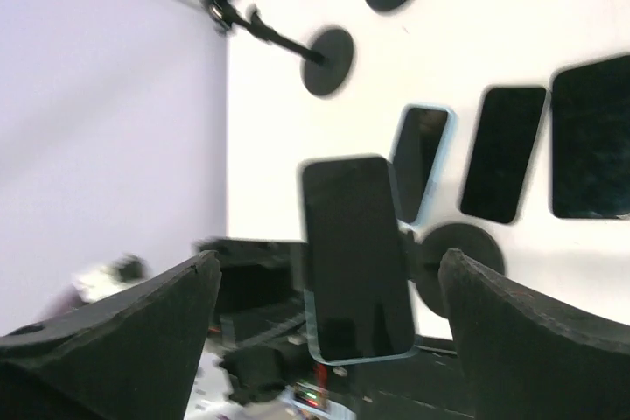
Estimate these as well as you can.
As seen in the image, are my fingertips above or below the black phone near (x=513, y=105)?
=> below
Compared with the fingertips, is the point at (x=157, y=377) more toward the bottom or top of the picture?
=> bottom
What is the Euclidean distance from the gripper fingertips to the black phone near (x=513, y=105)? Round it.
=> 0.34 meters
